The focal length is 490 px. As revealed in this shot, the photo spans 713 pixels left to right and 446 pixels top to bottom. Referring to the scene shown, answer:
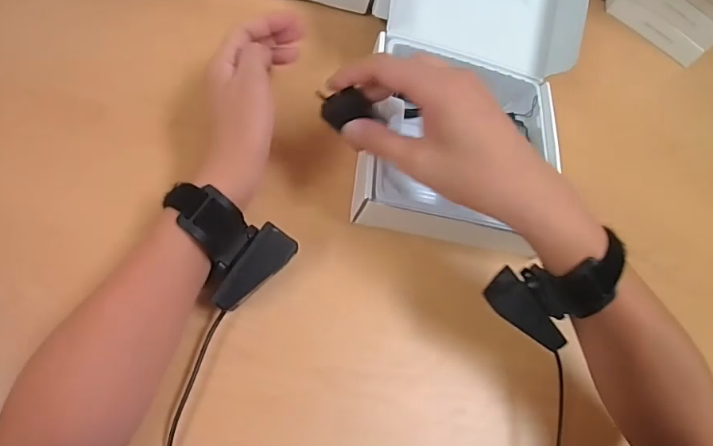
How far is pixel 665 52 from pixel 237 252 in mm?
718

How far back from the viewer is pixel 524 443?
0.372 m

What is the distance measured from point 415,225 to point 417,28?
0.185 meters

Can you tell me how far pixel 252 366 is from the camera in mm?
349

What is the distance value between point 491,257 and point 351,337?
0.143 meters

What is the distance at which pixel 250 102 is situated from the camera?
13.19 inches

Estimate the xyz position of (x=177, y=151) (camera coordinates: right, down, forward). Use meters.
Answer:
(-0.152, -0.063, 0.397)

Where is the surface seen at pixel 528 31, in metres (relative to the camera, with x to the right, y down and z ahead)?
(0.172, -0.192, 0.440)

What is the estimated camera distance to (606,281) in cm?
28.3

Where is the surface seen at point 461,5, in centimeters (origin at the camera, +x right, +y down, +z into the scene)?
(10.1, -20.7, 42.6)

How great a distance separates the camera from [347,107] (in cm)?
34.2

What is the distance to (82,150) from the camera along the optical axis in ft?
1.253

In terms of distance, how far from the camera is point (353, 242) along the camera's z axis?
39.8cm

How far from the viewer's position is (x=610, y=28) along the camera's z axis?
621 mm

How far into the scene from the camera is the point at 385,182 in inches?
14.79
